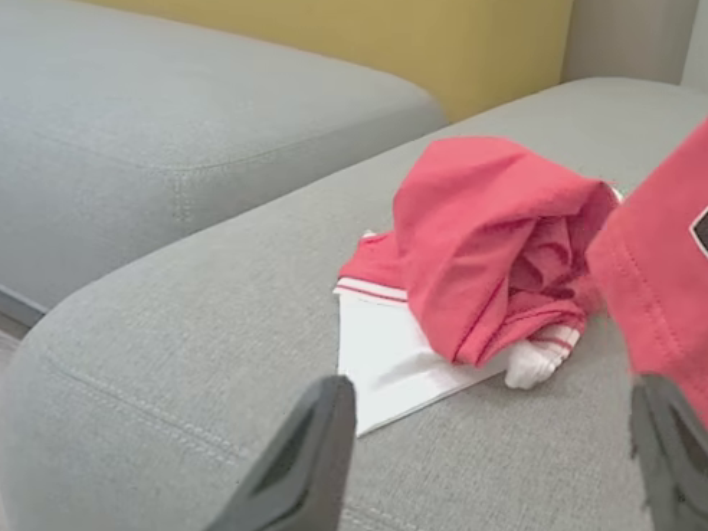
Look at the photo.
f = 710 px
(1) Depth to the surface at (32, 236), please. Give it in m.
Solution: Roughly 0.927 m.
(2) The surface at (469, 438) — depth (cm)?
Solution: Its depth is about 37.5 cm.
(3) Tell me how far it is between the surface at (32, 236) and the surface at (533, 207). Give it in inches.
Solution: It comes to 28.3 in.
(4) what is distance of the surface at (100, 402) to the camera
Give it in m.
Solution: Close to 0.456 m.
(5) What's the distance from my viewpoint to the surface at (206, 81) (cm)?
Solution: Close to 98.7 cm.
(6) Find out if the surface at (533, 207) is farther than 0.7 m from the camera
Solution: nope
